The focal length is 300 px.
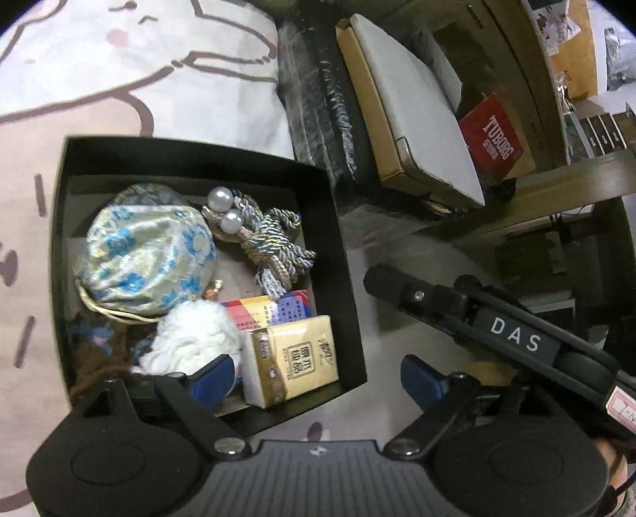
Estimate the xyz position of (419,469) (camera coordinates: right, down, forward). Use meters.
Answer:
(0.020, 0.039, 0.049)

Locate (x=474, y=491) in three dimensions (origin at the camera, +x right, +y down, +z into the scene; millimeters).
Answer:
(28, 40, 39)

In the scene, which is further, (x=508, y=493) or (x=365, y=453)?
(x=365, y=453)

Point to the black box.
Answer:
(341,255)

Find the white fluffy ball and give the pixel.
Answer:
(195, 338)

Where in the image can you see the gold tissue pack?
[292, 365]

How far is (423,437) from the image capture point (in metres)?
0.06

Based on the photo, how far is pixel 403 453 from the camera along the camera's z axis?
0.06 metres

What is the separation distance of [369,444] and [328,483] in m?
0.01

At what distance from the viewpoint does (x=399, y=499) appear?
0.137 feet

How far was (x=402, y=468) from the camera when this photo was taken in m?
0.05

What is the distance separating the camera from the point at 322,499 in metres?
0.04

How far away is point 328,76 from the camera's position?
24.1 cm

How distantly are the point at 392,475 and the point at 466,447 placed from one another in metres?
0.02

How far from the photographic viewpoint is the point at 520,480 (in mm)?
38

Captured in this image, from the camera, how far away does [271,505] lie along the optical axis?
4.0 cm
